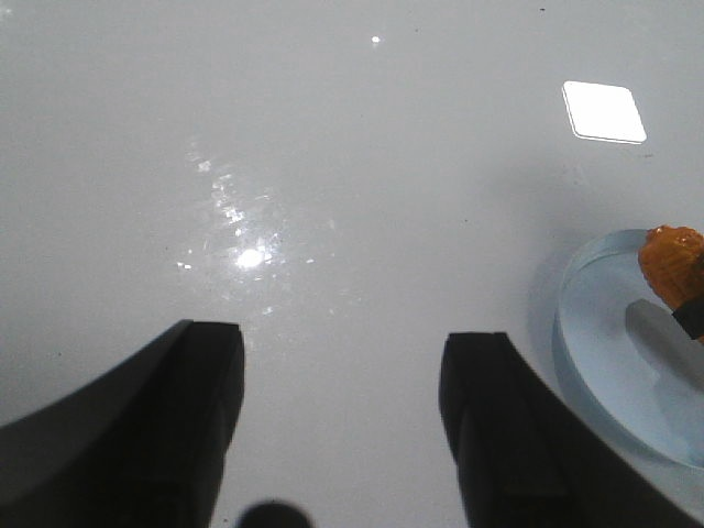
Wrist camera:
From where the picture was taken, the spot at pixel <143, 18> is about 52.0 cm away.
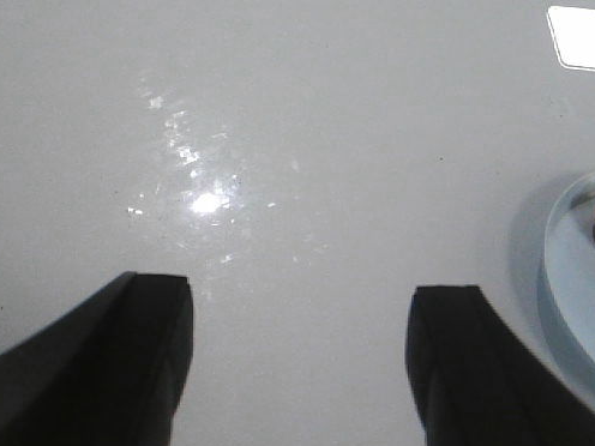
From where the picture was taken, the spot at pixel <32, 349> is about 8.8 cm away.
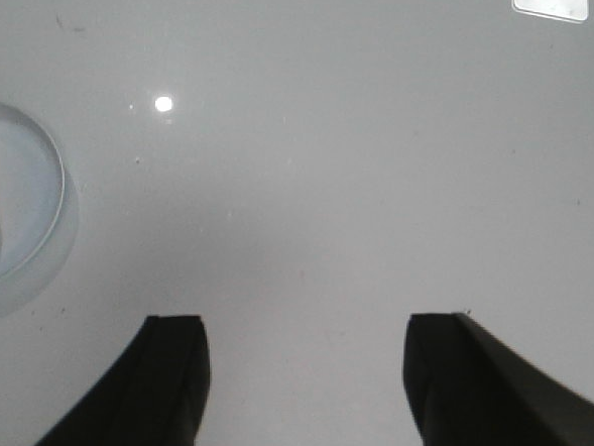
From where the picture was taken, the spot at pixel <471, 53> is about 53.1 cm away.
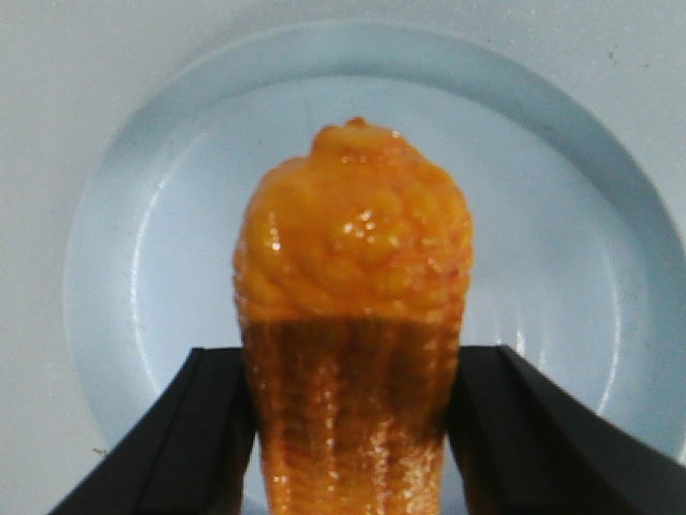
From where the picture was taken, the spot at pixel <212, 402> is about 9.2 cm away.
